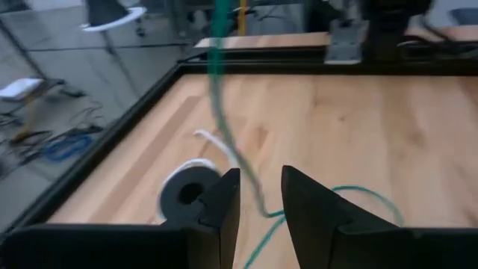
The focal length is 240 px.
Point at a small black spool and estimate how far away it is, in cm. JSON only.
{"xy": [195, 179], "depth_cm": 24.3}
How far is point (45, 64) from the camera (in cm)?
299.1
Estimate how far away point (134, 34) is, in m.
3.230
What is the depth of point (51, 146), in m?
1.687
